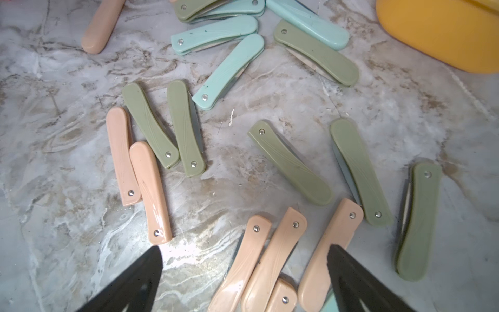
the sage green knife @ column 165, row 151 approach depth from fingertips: 100 mm
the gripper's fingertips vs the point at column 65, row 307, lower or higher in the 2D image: Higher
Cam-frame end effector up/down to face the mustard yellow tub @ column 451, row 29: Up
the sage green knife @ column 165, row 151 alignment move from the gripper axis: Left: 84 mm, up: 10 mm
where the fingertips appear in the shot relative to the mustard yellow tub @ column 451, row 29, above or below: Below
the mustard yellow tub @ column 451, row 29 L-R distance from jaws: Right: 168 mm
